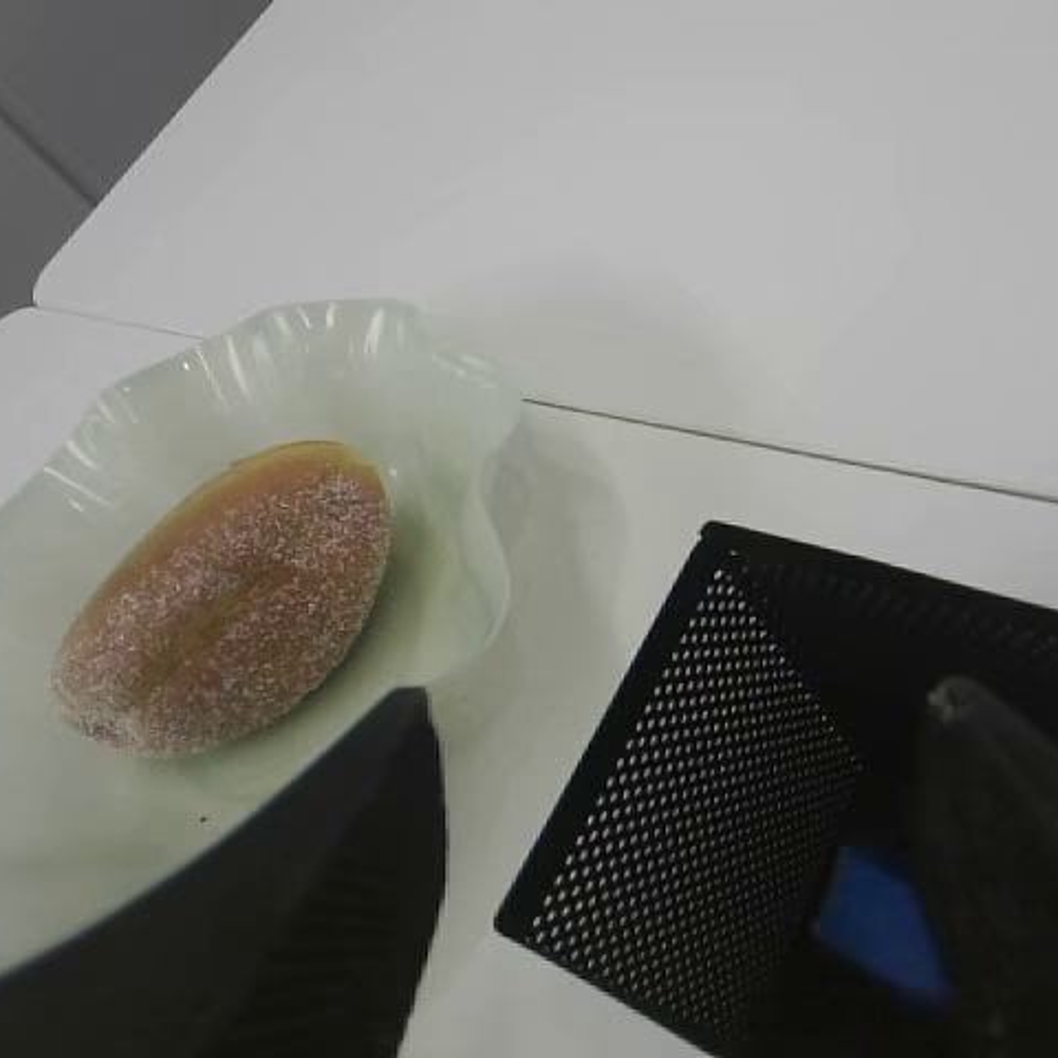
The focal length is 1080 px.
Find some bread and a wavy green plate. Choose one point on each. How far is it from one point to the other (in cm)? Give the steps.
Bread: at (228, 598), depth ≈ 30.2 cm
Wavy green plate: at (448, 422), depth ≈ 34.4 cm
Gap across the image ≈ 7.3 cm
Depth gap = 34.4 - 30.2 = 4.2 cm
Total distance = √(gap across the image² + depth gap²) = √(7.3² + 4.2²) = 8.4 cm
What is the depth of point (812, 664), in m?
0.21
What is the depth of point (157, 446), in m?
0.38
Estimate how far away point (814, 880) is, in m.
0.23
